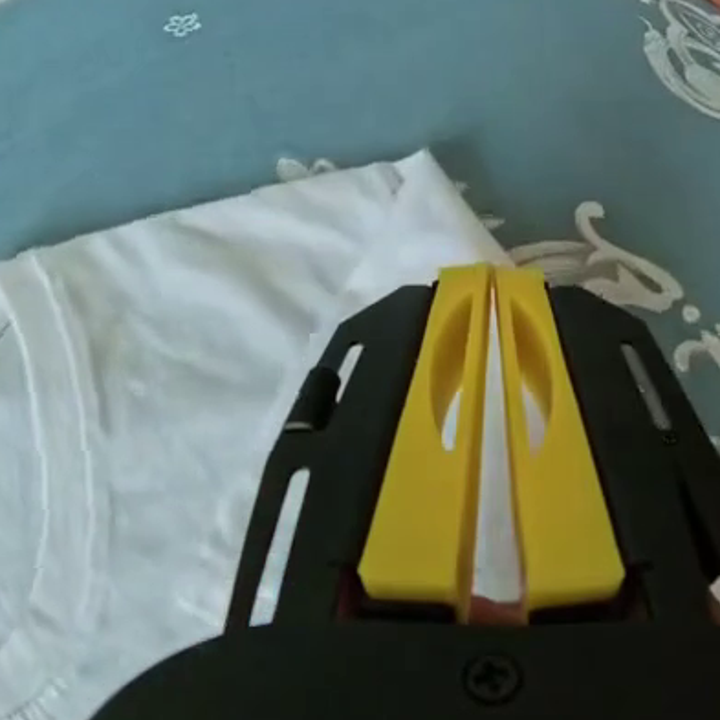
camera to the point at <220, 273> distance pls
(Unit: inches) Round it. approximately 9 inches
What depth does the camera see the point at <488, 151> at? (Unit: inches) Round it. approximately 11 inches
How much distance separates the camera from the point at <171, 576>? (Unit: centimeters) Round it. approximately 20 centimeters
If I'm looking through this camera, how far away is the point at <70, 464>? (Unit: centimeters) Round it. approximately 21 centimeters
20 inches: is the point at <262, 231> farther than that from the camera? no
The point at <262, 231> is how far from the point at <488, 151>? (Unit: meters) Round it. approximately 0.14 meters
